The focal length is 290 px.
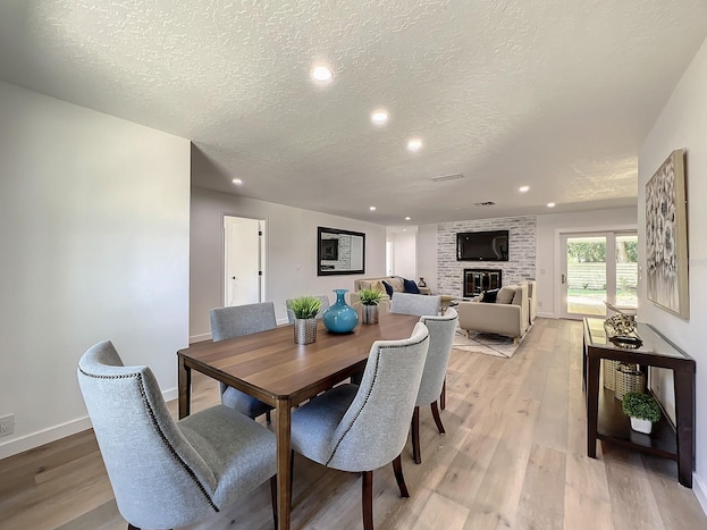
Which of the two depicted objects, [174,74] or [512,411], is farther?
[512,411]

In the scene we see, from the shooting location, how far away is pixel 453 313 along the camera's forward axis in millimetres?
1775

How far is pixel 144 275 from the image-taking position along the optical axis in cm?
236

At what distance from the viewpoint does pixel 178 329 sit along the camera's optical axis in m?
2.58

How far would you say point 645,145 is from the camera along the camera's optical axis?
8.33 ft

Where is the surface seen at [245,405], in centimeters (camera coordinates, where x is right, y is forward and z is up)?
(-63, 171, -82)

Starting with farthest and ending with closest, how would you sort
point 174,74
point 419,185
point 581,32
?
point 419,185 → point 174,74 → point 581,32

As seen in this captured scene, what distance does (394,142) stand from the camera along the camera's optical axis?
2.59 meters

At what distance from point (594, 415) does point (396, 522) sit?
1.40 metres

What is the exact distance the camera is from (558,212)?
20.4 feet

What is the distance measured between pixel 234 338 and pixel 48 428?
148 centimetres

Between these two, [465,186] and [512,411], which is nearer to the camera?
[512,411]

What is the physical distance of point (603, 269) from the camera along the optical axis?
5.88m

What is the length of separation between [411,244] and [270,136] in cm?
819

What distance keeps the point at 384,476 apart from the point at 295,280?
452 centimetres

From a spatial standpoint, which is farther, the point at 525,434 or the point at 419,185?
the point at 419,185

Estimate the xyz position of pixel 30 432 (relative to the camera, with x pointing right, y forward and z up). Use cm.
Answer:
(-212, 190, -110)

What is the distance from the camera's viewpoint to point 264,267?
528 centimetres

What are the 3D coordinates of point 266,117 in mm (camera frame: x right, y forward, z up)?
(-658, 2168, 1112)

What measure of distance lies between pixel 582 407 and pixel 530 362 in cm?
114

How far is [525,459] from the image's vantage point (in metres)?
1.83

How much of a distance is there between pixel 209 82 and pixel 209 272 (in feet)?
10.9

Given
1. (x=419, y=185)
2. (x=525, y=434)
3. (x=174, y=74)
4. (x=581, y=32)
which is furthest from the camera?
(x=419, y=185)
